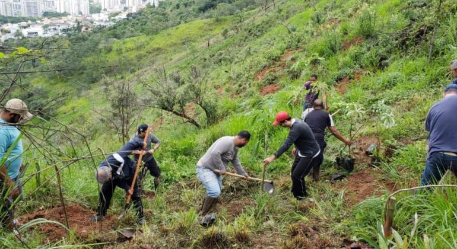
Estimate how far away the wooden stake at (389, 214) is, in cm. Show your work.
Edge pixels: (391, 196), (386, 238)
Physical size: about 35.6 cm
Size in the image = sqrt((391 - 386)^2 + (238 - 196)^2) = 42 px
Focal length: about 340 px
Depth = focal length * physical size / size in the image = 340 * 35.6 / 42 = 288.2 cm
